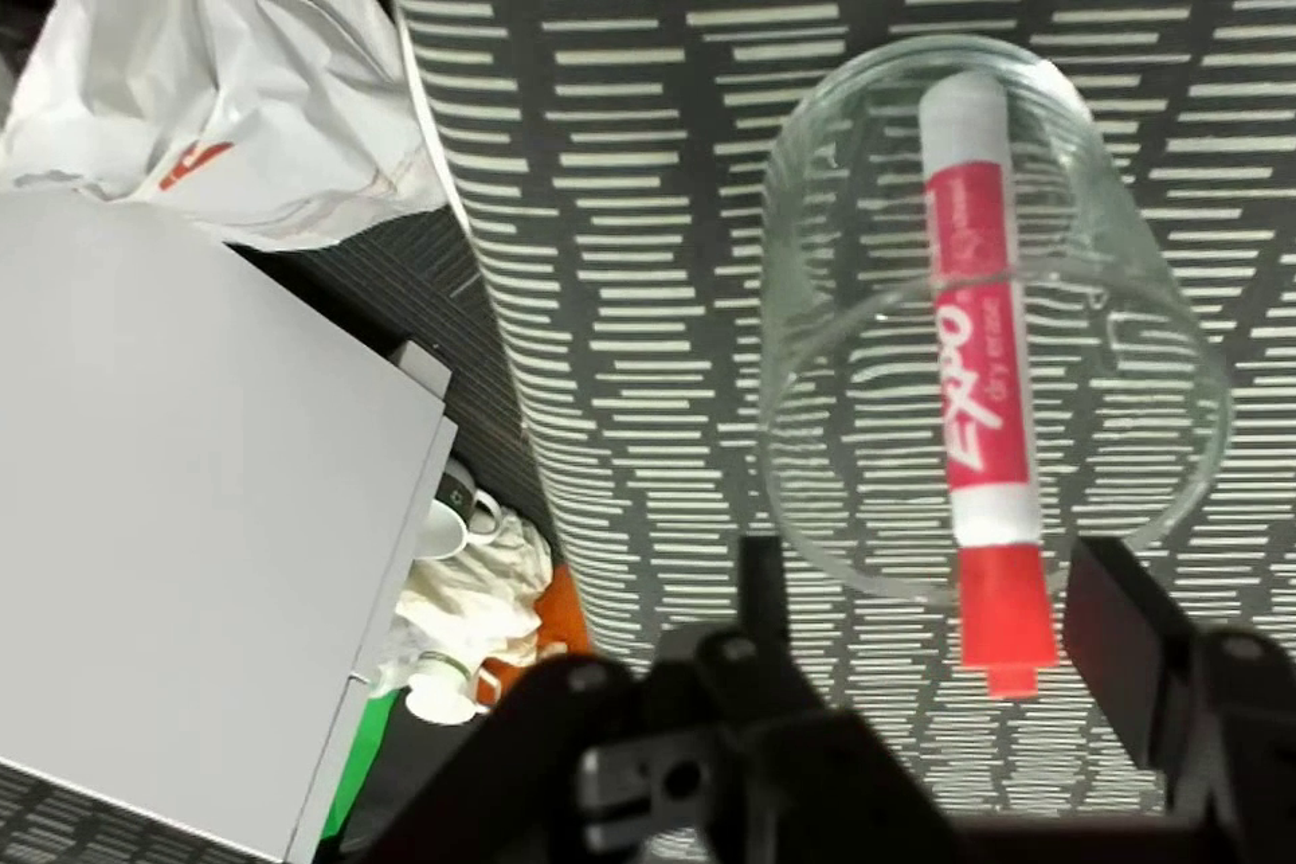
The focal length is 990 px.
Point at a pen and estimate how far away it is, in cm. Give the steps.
Location: (985, 363)
Edge pixels: (959, 73), (1012, 699)
Size in the image = √((1012 - 959)² + (699 - 73)²) = 628 px
True size ≈ 13.2 cm
Depth = focal length × true size / size in the image = 990 × 13.2 / 628 = 20.8 cm
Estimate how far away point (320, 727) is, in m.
0.709
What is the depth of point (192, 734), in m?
0.640
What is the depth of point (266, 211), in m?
0.729
